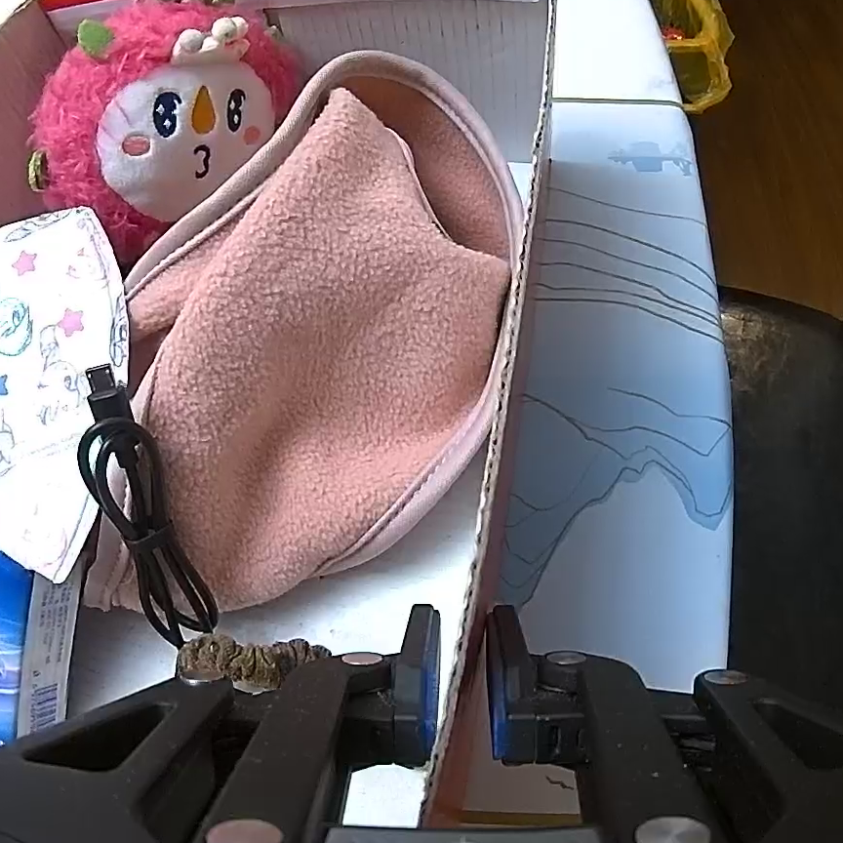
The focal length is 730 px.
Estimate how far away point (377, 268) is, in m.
0.182
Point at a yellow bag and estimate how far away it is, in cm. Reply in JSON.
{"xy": [698, 33], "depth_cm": 106.4}
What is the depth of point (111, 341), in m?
0.177
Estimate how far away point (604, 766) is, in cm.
6.7
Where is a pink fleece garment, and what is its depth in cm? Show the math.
Pixel: (334, 319)
Edges: (204, 235), (436, 461)
Size in the image = √((436 − 204)² + (461 − 235)²) = 324 px
Physical size ≈ 8.7 cm
Distance = focal length × physical size / size in the image = 730 × 8.7 / 324 = 19.6 cm
